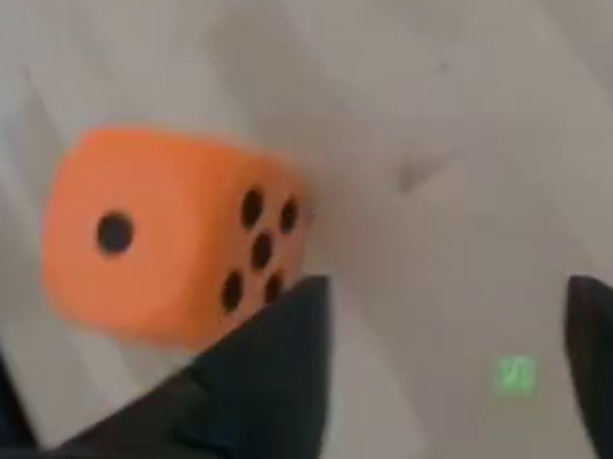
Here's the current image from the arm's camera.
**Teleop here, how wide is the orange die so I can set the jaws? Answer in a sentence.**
The width across the orange die works out to 10.3 centimetres.

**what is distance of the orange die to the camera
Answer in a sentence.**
Seen from the camera, the orange die lies at a depth of 23.9 centimetres.

